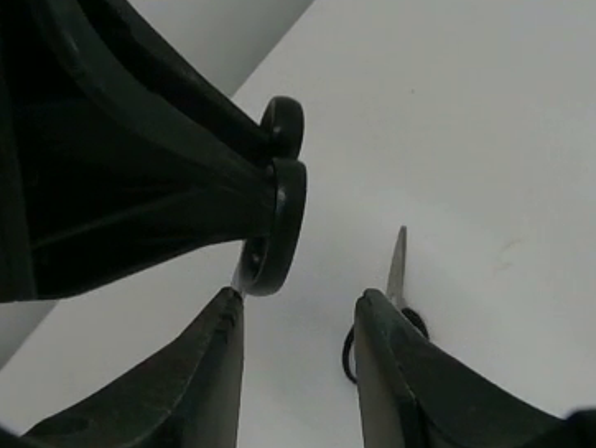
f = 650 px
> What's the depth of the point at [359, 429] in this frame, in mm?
403 mm
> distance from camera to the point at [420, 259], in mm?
441 mm
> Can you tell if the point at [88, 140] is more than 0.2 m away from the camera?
No
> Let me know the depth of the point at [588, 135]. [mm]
420 mm
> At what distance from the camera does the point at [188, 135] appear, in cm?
16.0 cm
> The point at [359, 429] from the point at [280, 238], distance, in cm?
25.1 cm
